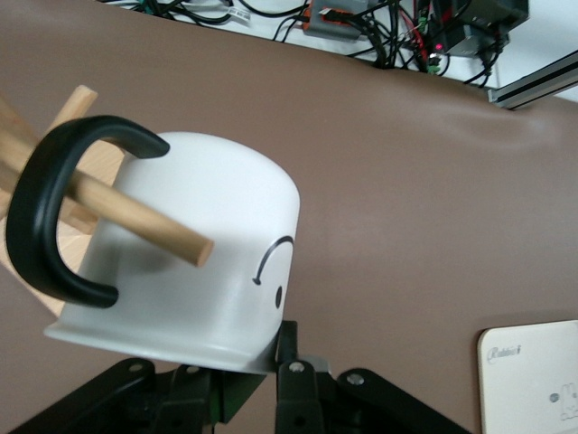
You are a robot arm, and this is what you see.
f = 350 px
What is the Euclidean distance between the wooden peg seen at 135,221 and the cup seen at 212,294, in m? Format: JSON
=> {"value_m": 0.035}
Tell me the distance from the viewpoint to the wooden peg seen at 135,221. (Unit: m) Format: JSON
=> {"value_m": 0.101}
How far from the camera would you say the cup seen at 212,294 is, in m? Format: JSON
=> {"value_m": 0.117}
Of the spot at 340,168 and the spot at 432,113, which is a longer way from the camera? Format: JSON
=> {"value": "spot at 432,113"}
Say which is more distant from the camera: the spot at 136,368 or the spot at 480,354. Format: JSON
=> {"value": "spot at 480,354"}
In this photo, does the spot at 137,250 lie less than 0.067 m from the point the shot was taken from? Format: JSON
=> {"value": false}
